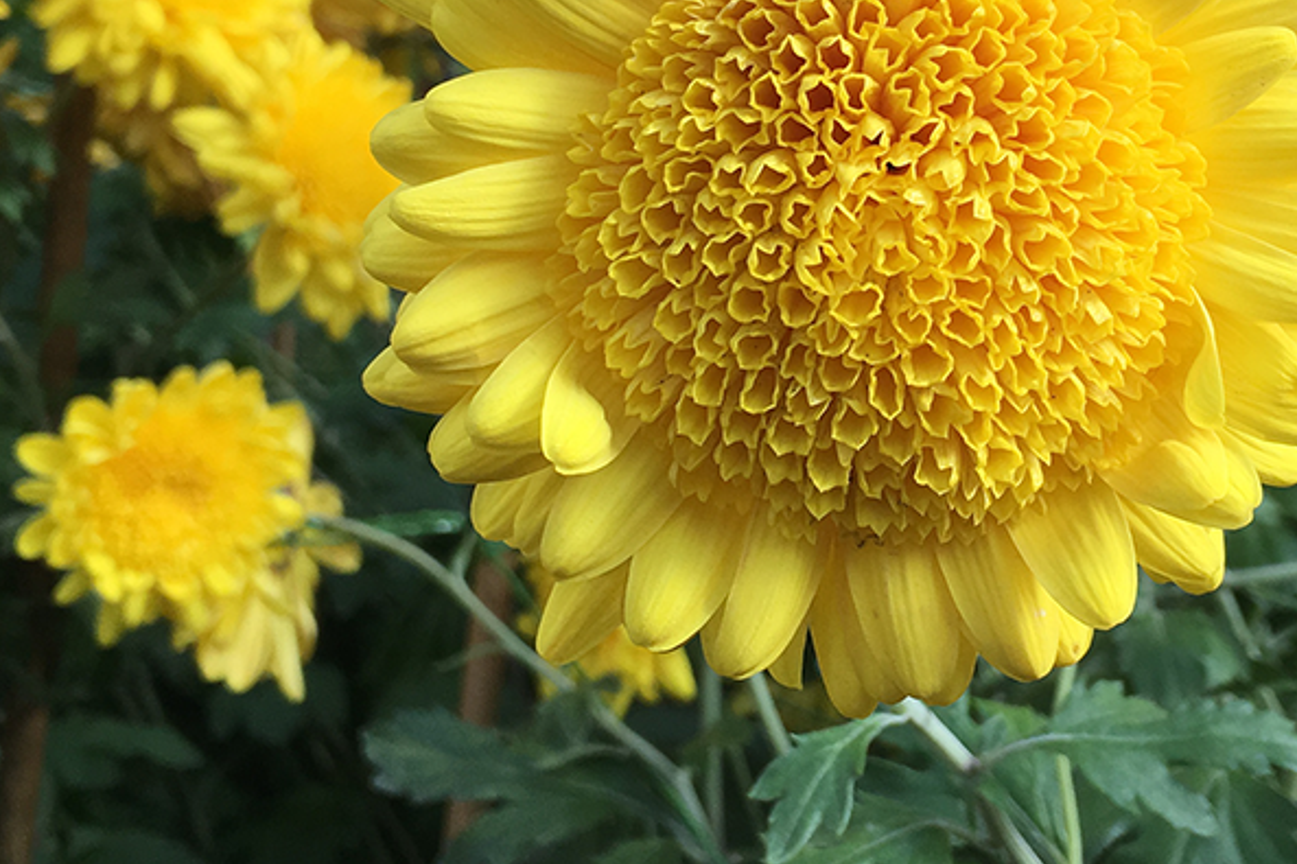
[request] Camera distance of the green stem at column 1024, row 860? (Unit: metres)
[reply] Close to 0.230 metres.
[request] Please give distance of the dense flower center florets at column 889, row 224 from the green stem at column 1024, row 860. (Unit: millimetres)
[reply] Around 69 millimetres.
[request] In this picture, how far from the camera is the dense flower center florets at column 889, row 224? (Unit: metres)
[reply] Roughly 0.194 metres from the viewpoint.
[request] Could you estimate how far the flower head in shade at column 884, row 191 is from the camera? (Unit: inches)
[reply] Its depth is about 7.6 inches.
